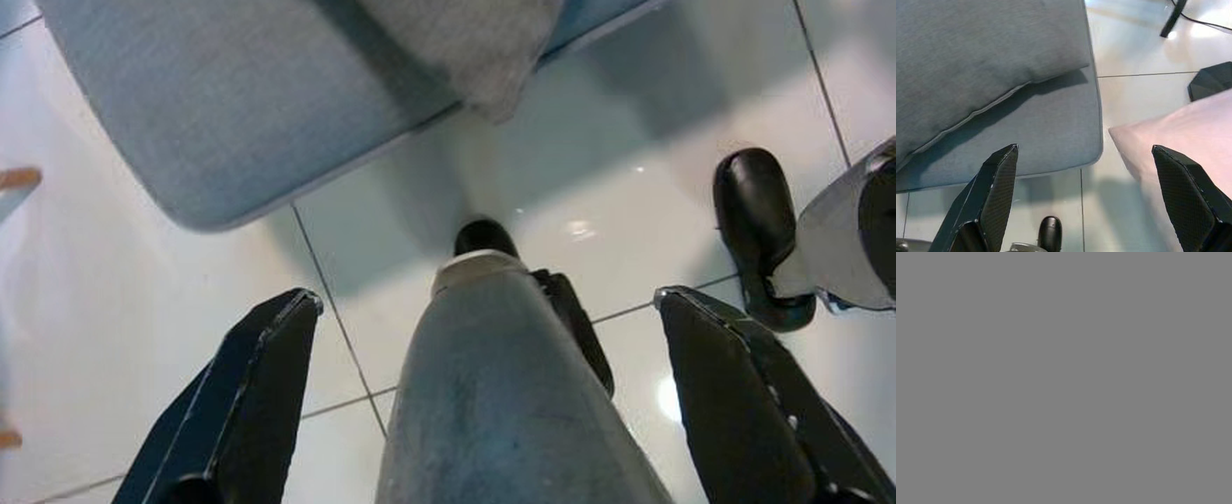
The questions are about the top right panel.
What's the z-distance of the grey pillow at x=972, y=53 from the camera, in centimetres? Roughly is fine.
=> 27
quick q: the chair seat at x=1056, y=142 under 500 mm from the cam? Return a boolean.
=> true
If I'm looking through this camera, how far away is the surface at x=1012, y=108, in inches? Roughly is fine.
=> 15
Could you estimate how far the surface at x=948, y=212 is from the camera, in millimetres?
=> 70
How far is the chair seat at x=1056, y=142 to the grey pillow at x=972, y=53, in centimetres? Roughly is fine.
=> 17
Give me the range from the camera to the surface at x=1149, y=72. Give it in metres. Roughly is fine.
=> 0.75
